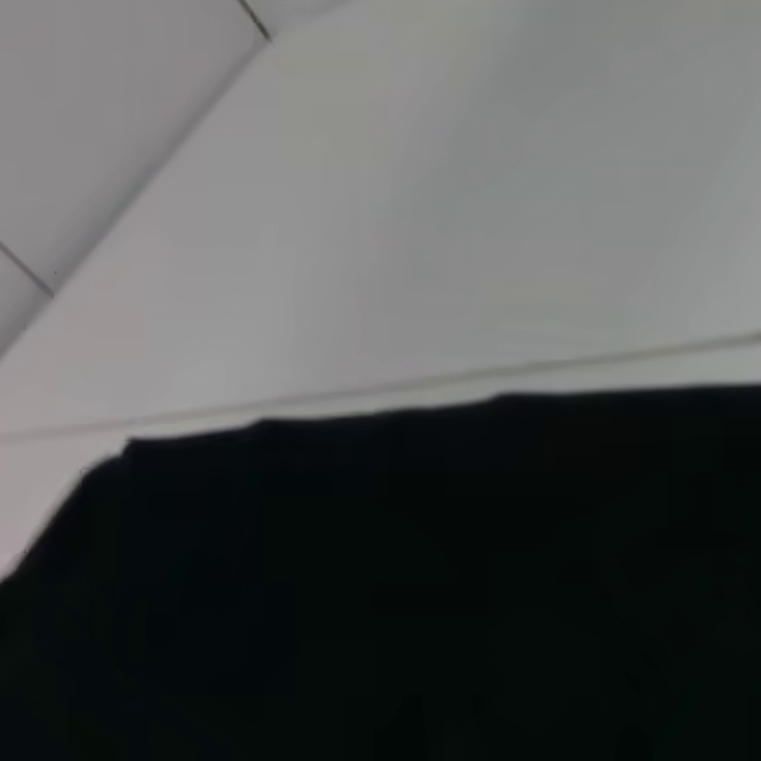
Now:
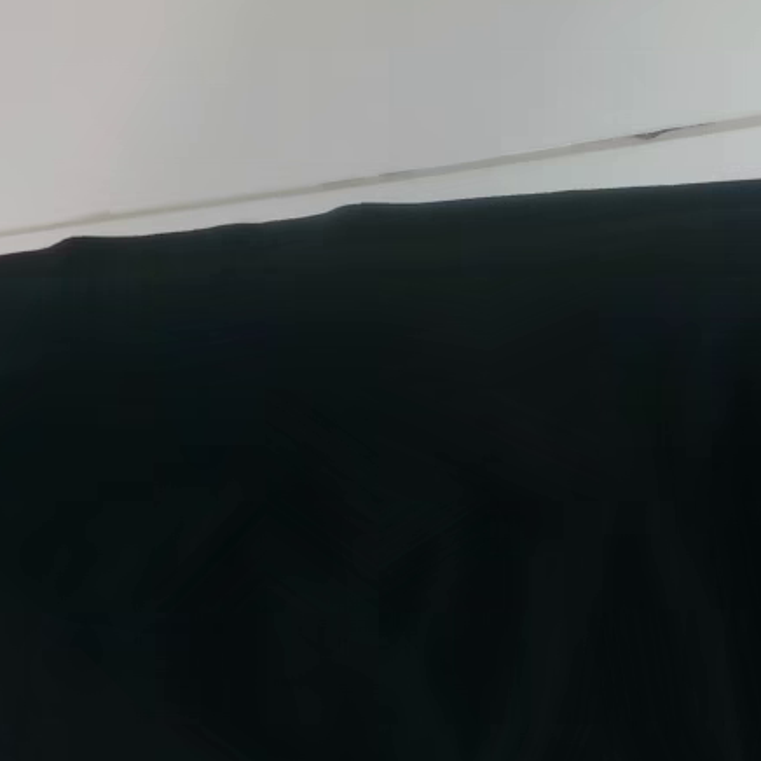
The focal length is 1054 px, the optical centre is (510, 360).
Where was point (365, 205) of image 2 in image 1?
[517, 393]
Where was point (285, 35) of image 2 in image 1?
[445, 232]
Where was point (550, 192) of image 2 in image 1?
[684, 385]
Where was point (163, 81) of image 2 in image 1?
[340, 273]
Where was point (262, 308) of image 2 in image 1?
[428, 486]
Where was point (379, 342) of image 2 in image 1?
[532, 523]
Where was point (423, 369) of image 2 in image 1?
[571, 550]
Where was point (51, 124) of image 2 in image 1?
[244, 311]
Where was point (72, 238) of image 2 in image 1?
[263, 418]
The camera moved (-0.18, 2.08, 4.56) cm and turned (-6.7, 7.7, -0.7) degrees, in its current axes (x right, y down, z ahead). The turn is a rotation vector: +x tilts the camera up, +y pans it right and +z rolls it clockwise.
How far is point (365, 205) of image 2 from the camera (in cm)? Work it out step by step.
In image 1: (517, 393)
Lens distortion: small
Without the rotation = (517, 393) rotated by (6.7, -7.7, 0.7) degrees = (375, 268)
Parallax in y = 268 - 205 = 63 px
Pixels from centre = 268 - 360 = -92 px
Depth = (focal length * move down - pixels from centre * move ahead) / parallax = (1054 * 2.08 - (-92) * 4.56) / 63 = (2192.32 - (-419.52)) / 63 = 2611.84 / 63 = 41.5 cm
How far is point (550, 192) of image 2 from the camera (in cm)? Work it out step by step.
In image 1: (684, 385)
Lens distortion: small
Without the rotation = (684, 385) rotated by (6.7, -7.7, 0.7) degrees = (541, 263)
Parallax in y = 263 - 192 = 71 px
Pixels from centre = 263 - 360 = -97 px
Depth = (focal length * move down - pixels from centre * move ahead) / parallax = (1054 * 2.08 - (-97) * 4.56) / 71 = (2192.32 - (-442.32)) / 71 = 2634.64 / 71 = 37.1 cm
